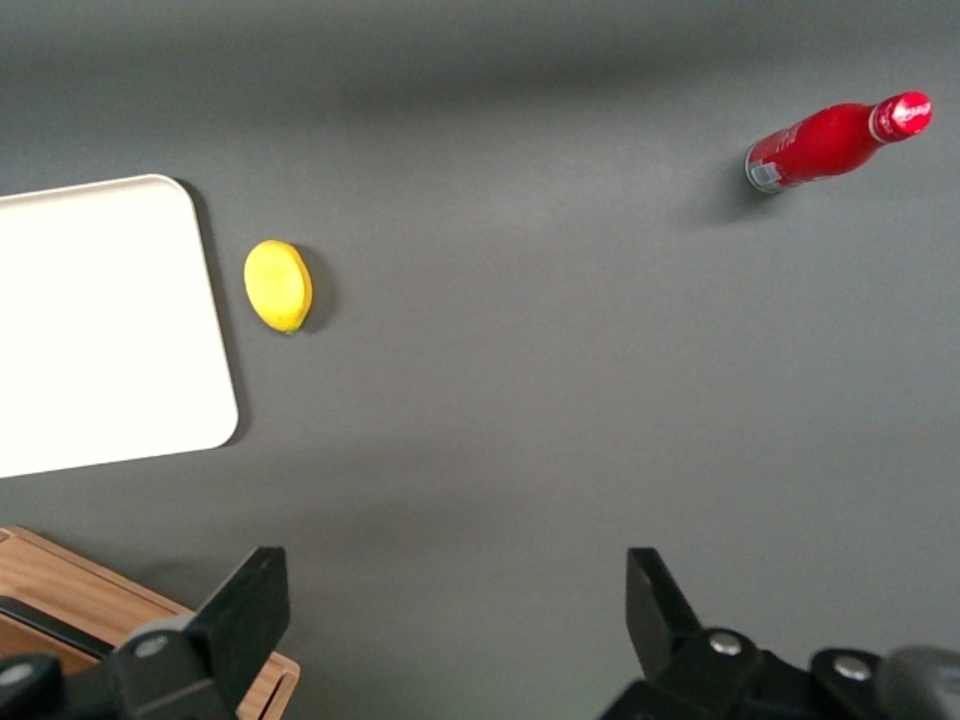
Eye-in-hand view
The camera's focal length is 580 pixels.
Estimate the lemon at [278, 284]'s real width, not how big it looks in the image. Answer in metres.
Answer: 0.057 m.
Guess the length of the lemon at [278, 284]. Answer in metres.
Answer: 0.082 m.
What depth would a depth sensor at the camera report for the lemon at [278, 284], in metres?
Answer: 0.521 m.
